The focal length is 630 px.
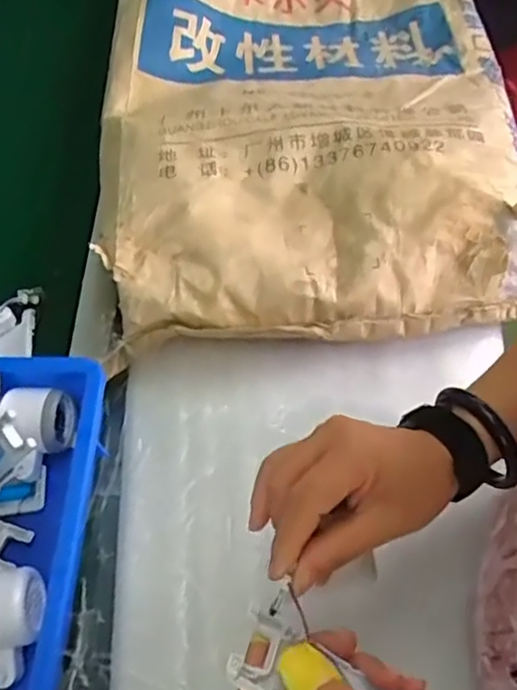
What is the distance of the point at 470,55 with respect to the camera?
80.4cm

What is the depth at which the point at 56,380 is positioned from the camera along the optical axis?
0.584 metres

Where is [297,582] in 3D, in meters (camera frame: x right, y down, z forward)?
(0.020, 0.121, 0.323)

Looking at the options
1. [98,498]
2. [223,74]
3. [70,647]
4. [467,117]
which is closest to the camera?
[70,647]

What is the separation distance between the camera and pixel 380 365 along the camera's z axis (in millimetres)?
620

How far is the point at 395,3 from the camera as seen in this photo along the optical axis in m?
0.884

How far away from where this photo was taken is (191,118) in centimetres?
69.2

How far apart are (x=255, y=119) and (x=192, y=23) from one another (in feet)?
0.751

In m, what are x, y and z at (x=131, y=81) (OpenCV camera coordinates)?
(-0.151, -0.312, 0.742)

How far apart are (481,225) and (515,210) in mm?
35

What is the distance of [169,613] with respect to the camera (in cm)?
53.7

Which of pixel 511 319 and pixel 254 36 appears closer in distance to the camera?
pixel 511 319

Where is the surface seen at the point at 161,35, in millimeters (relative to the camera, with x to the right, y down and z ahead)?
(-122, -391, 789)

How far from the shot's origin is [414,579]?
577 millimetres

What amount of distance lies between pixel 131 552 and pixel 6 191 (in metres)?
1.001

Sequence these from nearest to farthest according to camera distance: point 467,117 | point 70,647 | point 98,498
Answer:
point 70,647 < point 98,498 < point 467,117

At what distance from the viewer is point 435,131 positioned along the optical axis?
64.6 centimetres

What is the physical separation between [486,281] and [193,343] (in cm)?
28.8

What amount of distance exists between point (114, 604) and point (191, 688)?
0.095 meters

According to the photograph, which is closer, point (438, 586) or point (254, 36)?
point (438, 586)

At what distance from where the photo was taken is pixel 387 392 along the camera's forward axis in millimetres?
626

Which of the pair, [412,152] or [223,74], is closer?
[412,152]

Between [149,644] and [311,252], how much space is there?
37.5 cm
